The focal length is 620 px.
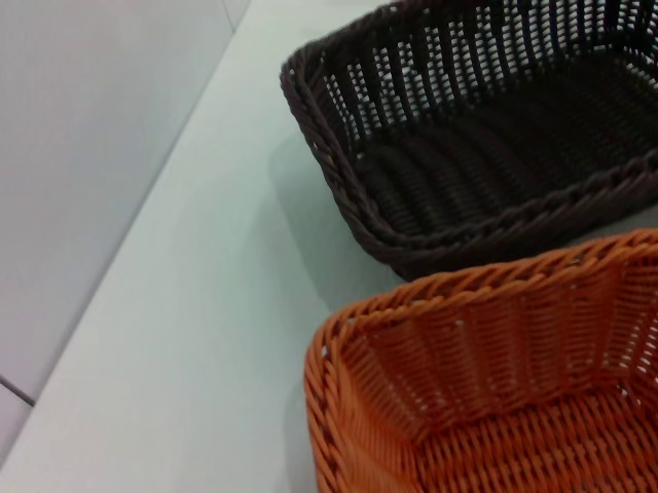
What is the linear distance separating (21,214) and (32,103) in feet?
0.238

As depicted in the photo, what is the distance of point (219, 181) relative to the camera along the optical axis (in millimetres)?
515

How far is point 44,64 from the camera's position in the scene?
41.7 cm

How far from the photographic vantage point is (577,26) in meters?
0.521

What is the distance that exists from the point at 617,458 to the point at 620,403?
0.105 feet

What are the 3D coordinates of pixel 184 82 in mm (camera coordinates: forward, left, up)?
(587, 128, 156)

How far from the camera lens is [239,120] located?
1.832 ft

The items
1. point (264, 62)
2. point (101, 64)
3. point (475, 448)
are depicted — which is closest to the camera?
point (475, 448)

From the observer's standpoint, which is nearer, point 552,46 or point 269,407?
point 269,407

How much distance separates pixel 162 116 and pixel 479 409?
0.371 meters

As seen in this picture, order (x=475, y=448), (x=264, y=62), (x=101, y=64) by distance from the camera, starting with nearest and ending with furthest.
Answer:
(x=475, y=448) < (x=101, y=64) < (x=264, y=62)

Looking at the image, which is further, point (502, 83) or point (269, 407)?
point (502, 83)

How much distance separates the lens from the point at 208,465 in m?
0.367

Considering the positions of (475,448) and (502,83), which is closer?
(475,448)

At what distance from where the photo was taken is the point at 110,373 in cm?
41.5

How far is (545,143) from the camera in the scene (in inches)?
19.20

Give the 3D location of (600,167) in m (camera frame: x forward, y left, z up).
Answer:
(0.458, -0.202, 0.059)

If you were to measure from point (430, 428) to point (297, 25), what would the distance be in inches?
17.74

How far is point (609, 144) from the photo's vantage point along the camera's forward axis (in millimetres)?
472

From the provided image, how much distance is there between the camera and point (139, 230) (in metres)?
0.496

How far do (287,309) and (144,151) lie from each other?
0.206 m

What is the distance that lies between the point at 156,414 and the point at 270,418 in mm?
74

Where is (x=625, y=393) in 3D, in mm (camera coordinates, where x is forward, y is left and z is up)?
(341, -163, -78)
